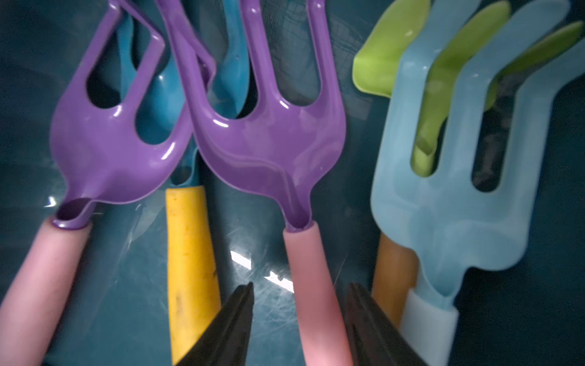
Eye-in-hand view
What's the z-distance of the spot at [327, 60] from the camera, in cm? 10.0
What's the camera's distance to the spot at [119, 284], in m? 0.119
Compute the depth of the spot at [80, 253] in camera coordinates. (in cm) 10.6
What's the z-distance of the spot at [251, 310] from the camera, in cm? 9.5
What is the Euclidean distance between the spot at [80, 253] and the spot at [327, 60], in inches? 6.1
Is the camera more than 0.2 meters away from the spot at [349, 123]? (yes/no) No
